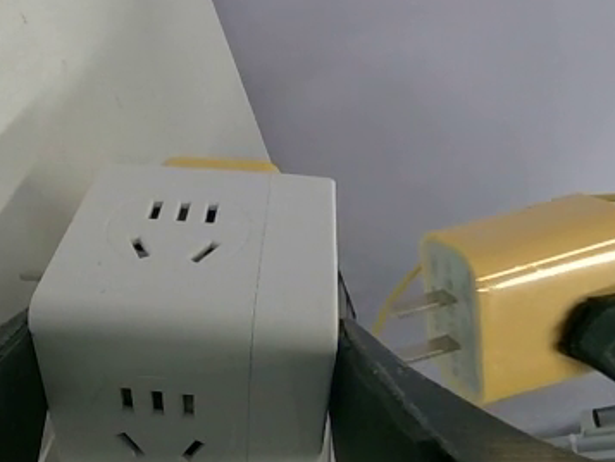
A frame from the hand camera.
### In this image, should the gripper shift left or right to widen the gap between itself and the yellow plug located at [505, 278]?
left

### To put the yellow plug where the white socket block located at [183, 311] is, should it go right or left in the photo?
left

